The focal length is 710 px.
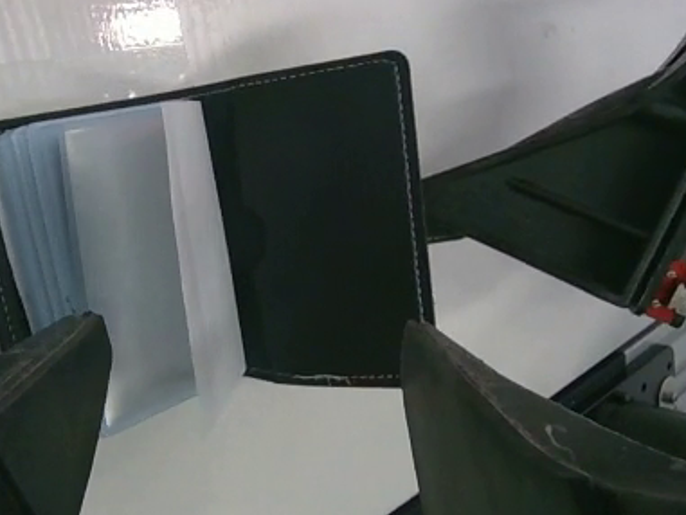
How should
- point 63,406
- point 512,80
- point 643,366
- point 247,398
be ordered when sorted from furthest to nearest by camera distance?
point 643,366 → point 512,80 → point 247,398 → point 63,406

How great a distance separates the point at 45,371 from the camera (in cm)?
10.6

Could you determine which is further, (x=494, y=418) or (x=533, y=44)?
(x=533, y=44)

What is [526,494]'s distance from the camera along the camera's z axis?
76 millimetres

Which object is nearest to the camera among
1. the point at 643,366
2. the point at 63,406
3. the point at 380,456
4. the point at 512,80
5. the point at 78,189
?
the point at 63,406

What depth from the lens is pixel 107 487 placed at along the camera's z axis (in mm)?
229

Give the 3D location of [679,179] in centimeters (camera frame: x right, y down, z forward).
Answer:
(9.9, -2.3, 21.9)

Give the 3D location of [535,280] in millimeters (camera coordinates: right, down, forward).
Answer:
(105, 12, 402)

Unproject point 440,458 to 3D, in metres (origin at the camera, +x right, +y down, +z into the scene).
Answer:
(0.015, 0.032, 0.114)

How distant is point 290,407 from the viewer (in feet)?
0.926

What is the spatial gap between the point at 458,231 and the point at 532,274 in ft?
0.528

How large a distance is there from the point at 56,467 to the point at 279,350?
11.7cm

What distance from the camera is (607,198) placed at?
23.2cm

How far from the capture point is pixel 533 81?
1.256 ft

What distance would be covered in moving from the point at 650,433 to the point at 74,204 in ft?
1.179

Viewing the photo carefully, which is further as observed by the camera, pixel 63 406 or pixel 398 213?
pixel 398 213

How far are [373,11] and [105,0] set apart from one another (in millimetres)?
122

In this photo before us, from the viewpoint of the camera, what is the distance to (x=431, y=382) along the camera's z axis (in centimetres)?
12.2

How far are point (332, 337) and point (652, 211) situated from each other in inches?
4.22

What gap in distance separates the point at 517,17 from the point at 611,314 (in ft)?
0.673

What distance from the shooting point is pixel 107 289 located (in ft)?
0.659

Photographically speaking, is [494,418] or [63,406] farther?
[63,406]

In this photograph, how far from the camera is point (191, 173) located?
0.207 m
